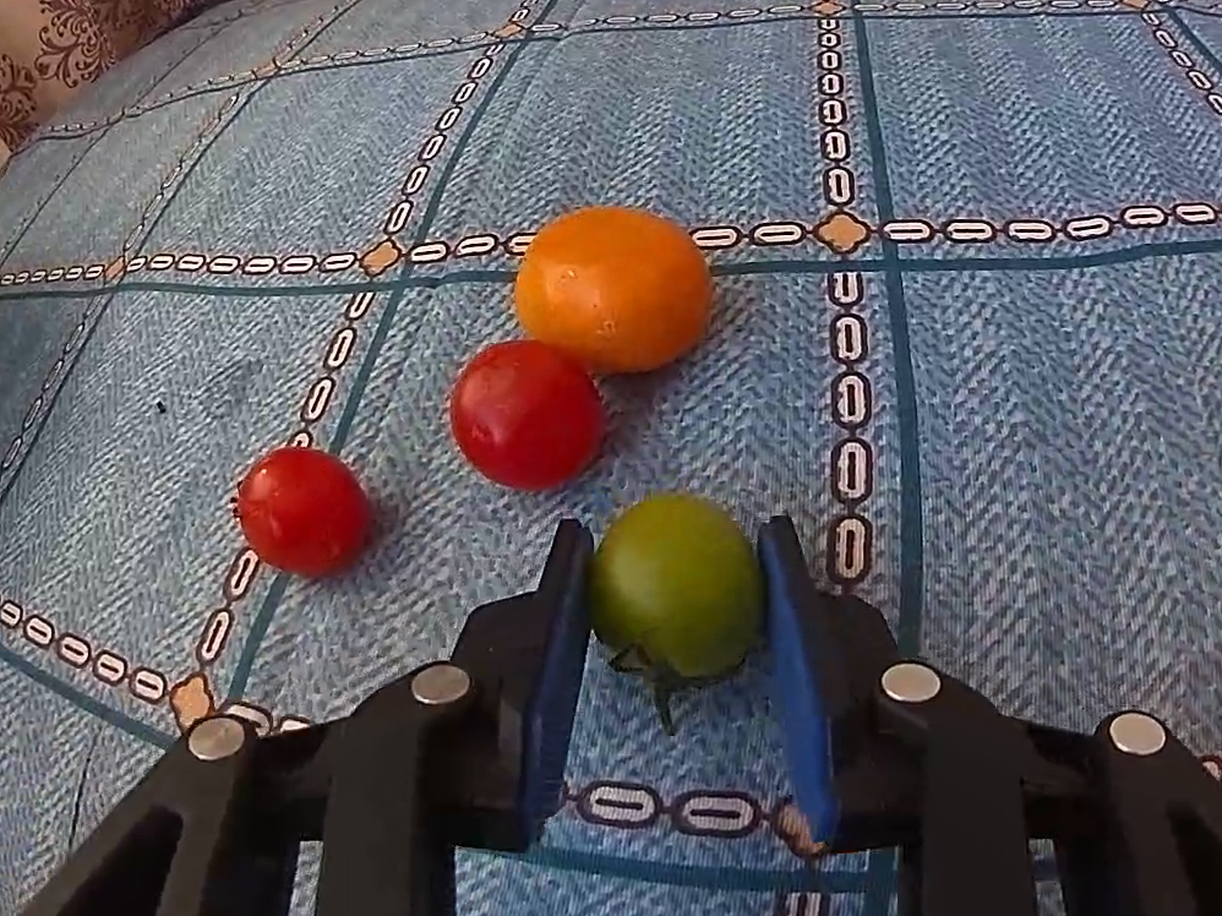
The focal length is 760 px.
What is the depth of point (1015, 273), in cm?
16.2
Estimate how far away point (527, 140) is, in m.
0.222
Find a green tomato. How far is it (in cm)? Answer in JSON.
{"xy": [678, 582], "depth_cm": 10.5}
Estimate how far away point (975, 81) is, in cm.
21.1
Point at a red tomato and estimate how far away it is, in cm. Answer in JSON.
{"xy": [529, 416], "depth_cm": 13.5}
